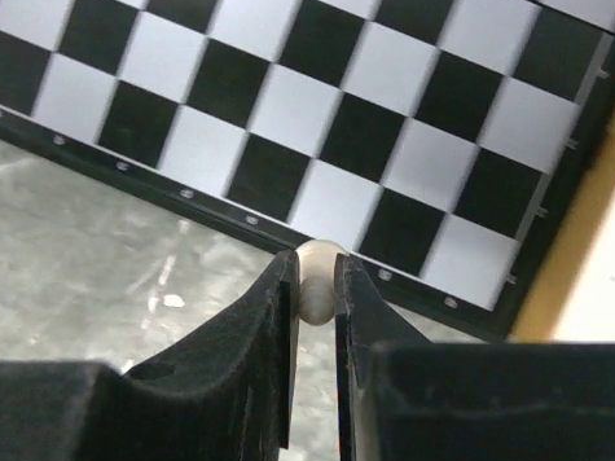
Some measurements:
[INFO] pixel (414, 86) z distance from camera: 235 millimeters
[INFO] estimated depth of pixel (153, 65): 248 millimeters
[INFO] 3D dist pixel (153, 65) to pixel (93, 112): 35 millimeters
